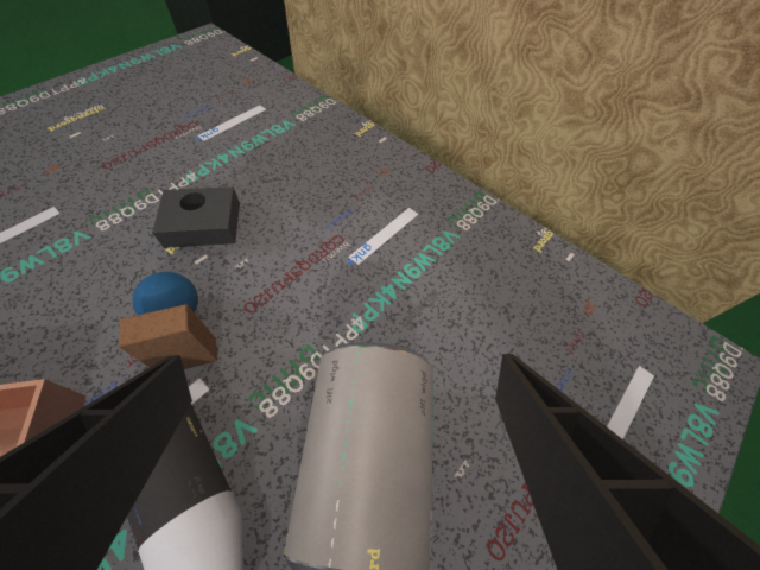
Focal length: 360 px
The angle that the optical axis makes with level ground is 58°.
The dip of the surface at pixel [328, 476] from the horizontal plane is 30°.
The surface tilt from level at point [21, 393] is 89°.
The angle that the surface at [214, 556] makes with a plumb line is 52°.
